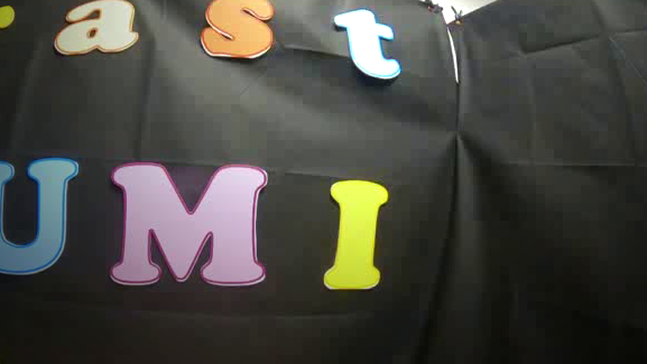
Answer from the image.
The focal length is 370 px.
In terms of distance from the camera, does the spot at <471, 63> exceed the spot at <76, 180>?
Yes
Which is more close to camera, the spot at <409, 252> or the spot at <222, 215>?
The spot at <222, 215>
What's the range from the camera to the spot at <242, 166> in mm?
851 millimetres
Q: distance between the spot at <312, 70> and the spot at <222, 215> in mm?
513 millimetres
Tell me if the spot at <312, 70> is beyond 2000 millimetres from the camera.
No
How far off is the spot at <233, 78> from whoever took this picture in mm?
890 millimetres
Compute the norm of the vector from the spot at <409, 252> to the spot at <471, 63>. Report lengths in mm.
747 millimetres
